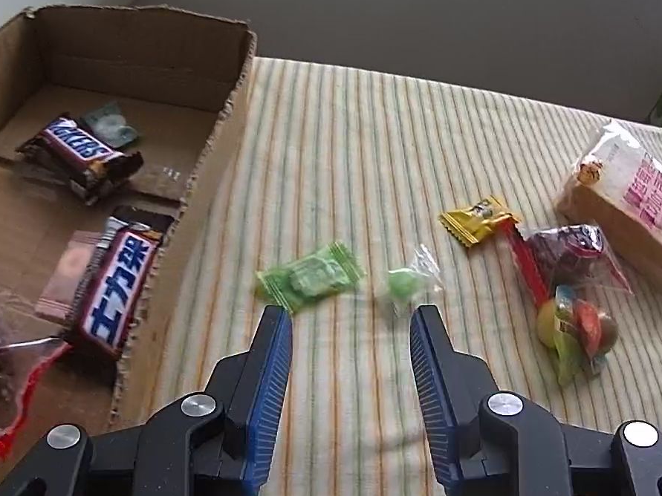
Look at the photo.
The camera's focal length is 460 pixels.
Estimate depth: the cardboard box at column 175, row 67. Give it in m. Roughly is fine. 0.25 metres
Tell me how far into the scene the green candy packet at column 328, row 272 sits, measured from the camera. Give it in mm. 211 millimetres
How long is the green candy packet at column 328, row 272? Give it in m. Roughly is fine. 0.05 metres
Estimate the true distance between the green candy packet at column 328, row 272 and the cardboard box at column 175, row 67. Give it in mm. 155 millimetres
